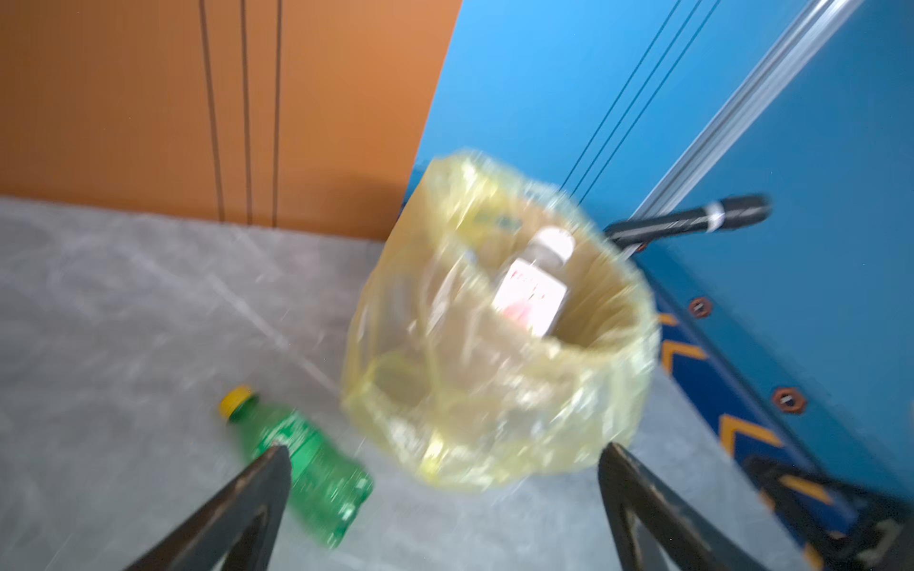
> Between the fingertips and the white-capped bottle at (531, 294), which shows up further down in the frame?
the fingertips
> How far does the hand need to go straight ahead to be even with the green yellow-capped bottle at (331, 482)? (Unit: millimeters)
114
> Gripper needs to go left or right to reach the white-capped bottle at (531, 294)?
right
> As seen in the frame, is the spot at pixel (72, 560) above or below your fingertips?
below
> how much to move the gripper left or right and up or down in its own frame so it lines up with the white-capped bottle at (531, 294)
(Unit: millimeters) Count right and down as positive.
(79, 49)
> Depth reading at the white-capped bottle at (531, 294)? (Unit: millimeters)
283
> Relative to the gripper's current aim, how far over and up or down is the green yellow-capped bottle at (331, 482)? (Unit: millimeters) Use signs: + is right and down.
(-96, 182)
